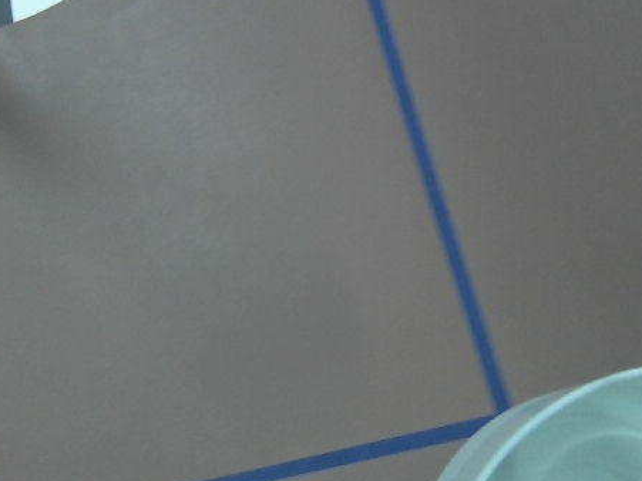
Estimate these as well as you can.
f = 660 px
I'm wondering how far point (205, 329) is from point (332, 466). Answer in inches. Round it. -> 5
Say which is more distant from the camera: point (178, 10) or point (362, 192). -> point (178, 10)
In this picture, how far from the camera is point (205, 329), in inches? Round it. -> 18
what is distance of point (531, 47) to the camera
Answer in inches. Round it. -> 16
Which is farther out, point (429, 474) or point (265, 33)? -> point (265, 33)
